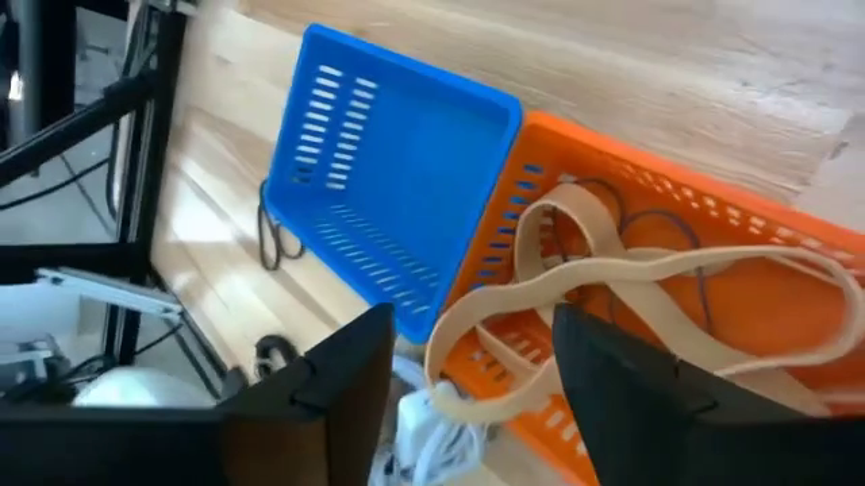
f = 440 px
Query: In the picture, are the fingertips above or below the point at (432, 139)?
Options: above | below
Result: below
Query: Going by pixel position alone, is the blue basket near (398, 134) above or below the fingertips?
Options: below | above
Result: above
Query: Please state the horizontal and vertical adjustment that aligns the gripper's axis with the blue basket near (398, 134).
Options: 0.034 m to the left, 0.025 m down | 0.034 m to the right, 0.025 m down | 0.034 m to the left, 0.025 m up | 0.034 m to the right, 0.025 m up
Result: 0.034 m to the left, 0.025 m up
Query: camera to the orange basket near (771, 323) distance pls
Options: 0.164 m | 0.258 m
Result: 0.164 m
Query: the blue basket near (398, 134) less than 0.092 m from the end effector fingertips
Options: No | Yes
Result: No
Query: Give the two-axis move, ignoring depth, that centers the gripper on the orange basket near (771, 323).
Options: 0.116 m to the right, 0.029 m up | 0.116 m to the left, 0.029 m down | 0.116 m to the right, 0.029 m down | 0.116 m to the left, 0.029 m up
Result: 0.116 m to the right, 0.029 m down
